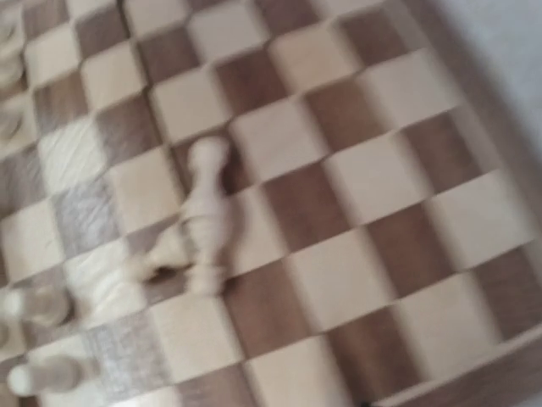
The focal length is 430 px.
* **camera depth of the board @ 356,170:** 17 cm
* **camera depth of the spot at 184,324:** 16 cm
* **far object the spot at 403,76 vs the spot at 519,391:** the spot at 403,76
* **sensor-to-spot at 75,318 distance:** 16 cm
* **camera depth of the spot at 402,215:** 16 cm
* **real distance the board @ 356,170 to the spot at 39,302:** 13 cm
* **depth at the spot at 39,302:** 15 cm
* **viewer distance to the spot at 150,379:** 15 cm
